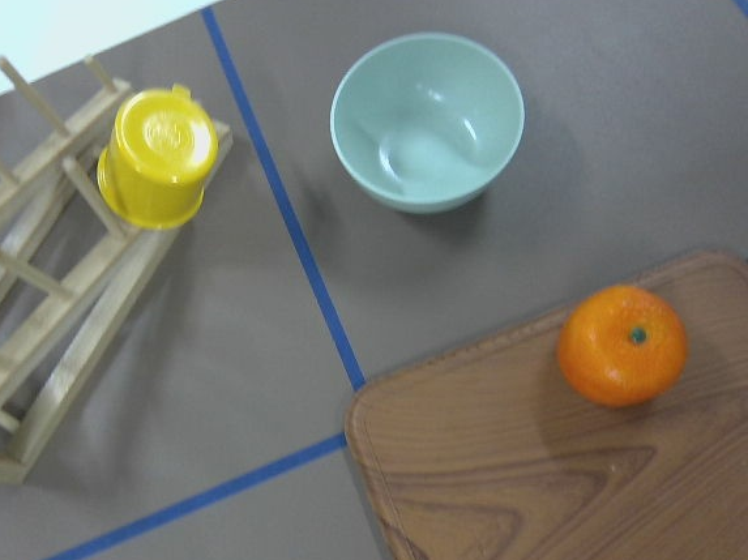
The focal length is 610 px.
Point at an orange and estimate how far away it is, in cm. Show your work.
Pixel: (622, 349)
Edges: (564, 375), (679, 318)
Size in the image = sqrt((679 - 564)^2 + (375 - 318)^2) = 128 px
Real size: about 7.3 cm
Distance = focal length * real size / size in the image = 610 * 7.3 / 128 = 34.8 cm
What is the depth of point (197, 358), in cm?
45.3
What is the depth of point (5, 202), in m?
0.44
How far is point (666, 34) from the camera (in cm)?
48.2
